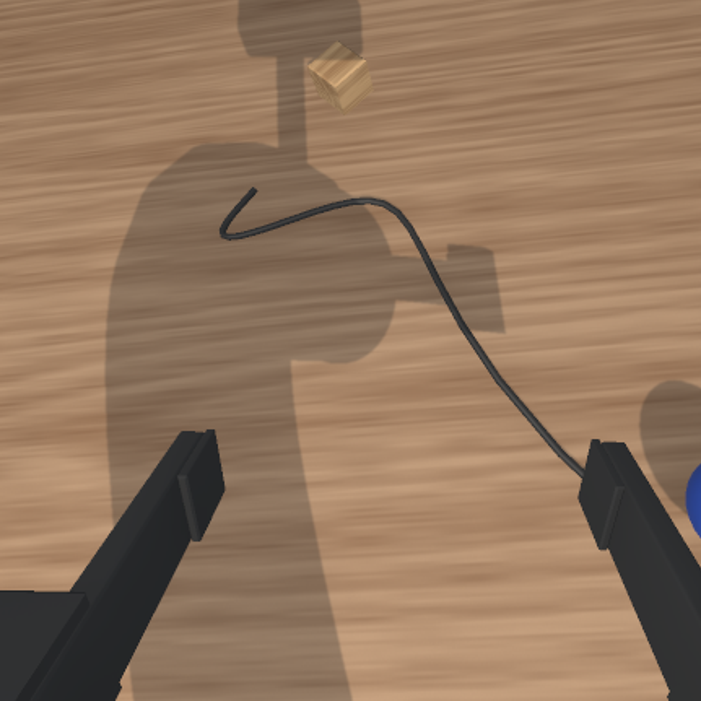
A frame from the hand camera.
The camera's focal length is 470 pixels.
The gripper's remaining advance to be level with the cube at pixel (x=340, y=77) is 0.183 m.
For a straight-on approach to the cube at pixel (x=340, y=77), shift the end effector 0.037 m to the left and 0.105 m up.
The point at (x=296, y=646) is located 0.124 m from the end effector's fingertips.
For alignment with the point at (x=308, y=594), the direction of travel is left.
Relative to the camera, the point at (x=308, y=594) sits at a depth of 0.203 m.
